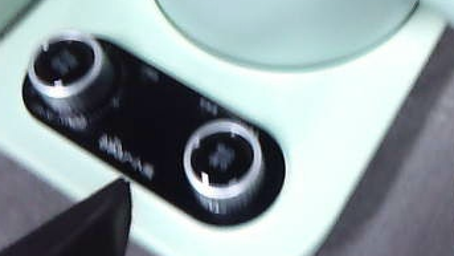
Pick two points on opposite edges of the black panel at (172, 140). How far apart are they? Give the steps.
True size ≈ 12.5 cm
Edge pixels: (32, 60), (274, 200)
Size in pixels = √((274 − 32)² + (200 − 60)²) = 280 px
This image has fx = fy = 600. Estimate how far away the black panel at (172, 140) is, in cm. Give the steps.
Depth = focal length × true size / size in pixels = 600 × 12.5 / 280 = 26.8 cm
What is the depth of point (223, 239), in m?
0.252
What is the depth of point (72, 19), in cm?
30.4
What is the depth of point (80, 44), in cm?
27.4
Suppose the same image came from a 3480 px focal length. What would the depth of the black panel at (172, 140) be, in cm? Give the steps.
Depth = focal length × true size / size in pixels = 3480 × 12.5 / 280 = 155.4 cm
